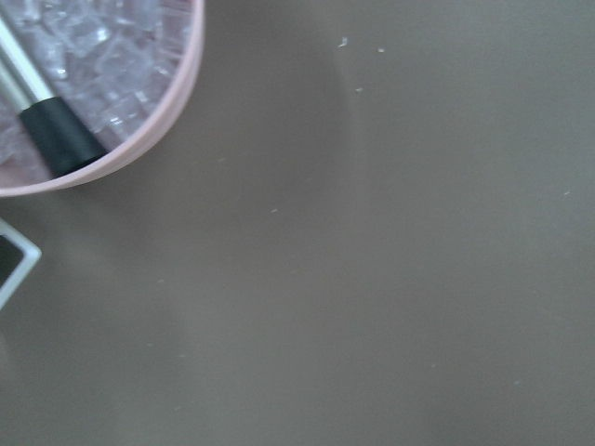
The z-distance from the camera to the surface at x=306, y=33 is 12.2 inches.
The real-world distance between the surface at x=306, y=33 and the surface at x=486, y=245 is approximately 7.8 inches.
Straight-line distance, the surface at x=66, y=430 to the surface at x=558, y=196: 15.2 inches.
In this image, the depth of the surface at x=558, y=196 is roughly 12.1 inches.
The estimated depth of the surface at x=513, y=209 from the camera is 12.1 inches.
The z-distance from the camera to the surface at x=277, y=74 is 12.2 inches.
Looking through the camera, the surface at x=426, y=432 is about 11.9 inches away.
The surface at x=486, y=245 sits 12.1 inches from the camera.
